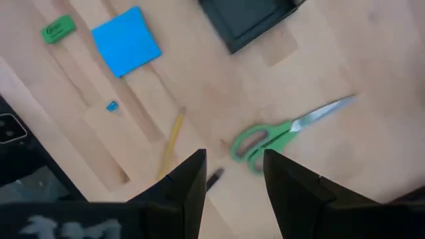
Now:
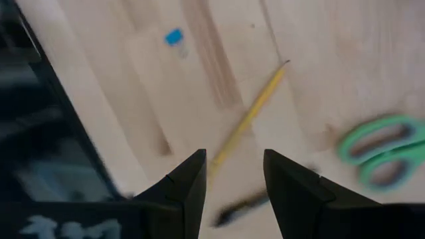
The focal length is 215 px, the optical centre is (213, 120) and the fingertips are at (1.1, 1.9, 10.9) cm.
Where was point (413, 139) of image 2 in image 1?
[270, 137]
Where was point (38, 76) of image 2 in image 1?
[29, 147]
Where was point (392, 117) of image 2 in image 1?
[257, 125]
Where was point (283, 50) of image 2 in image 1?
[179, 101]
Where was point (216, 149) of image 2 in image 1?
[156, 170]
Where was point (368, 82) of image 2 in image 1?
[234, 108]
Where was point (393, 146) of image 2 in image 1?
[261, 144]
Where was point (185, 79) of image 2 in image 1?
[125, 129]
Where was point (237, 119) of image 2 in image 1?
[163, 148]
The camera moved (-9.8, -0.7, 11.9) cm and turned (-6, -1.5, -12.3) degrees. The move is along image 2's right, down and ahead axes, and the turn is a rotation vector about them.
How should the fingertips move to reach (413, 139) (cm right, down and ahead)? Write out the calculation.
In image 1: (270, 137)
Lens distortion: small
Corrected for the turn = (270, 137) rotated by (6, 1.5, 12.3) degrees = (273, 127)
Shift in x = 273 - 413 = -140 px
Pixels from centre = 273 - 213 = 60 px
Depth = (focal length · move right - pixels from centre · move ahead) / shift = (215 · (-9.8) - 60 · 11.9) / (-140) = (-2107 - 714) / (-140) = -2821 / (-140) = 20.1 cm
Right of the camera ≈ 19.0 cm
Down from the camera ≈ 1.7 cm
Offset = (right, down, depth) - fingertips = (19.0, 1.7, 20.1) - (1.1, 1.9, 10.9) = (17.9, -0.2, 9.2) cm
Between the fingers? no
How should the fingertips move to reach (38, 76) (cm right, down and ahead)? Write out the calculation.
In image 1: (29, 147)
Lens distortion: small, but there's too little parallax to triangulate reliably
Depth ≈ 23.4 cm
Right of the camera ≈ -19.3 cm
Down from the camera ≈ -5.0 cm
Offset = (right, down, depth) - fingertips = (-19.3, -5.0, 23.4) - (1.1, 1.9, 10.9) = (-20.4, -6.9, 12.5) cm
Between the fingers? no
